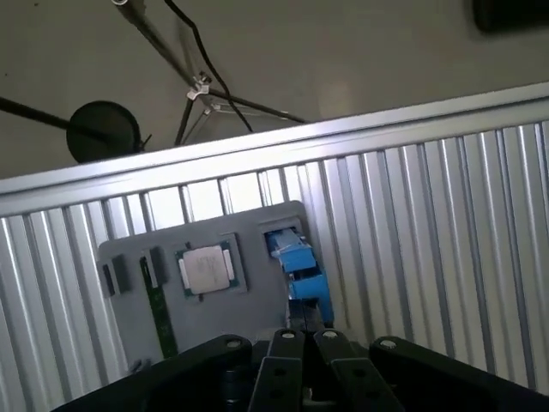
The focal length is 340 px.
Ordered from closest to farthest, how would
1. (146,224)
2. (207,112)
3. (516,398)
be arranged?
(516,398), (146,224), (207,112)

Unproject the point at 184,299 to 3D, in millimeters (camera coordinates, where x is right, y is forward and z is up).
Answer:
(-88, 331, -87)

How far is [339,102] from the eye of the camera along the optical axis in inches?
44.56

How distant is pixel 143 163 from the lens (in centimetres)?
33.3

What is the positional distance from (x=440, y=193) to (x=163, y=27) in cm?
111.4

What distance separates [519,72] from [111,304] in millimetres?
1385

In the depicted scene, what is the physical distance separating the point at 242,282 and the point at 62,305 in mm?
186

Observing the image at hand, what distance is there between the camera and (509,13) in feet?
3.678

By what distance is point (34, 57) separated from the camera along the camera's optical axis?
1.127 metres

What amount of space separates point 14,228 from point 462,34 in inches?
52.70

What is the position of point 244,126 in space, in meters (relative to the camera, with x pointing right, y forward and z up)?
(-0.095, 1.086, 0.269)

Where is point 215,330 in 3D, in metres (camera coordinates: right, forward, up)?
(-0.057, 0.334, -0.117)

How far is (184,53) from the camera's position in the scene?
3.685 feet

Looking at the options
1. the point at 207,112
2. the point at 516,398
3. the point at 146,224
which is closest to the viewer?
the point at 516,398

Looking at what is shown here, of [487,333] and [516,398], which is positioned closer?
[516,398]

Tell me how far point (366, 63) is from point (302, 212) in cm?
98.0

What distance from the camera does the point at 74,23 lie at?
111.6 centimetres

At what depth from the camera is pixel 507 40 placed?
3.693 ft

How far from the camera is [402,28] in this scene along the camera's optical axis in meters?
1.126

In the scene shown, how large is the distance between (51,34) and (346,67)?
992 millimetres

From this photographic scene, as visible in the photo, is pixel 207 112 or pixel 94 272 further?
pixel 207 112

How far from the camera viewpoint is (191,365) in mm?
102

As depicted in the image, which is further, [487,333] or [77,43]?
[77,43]
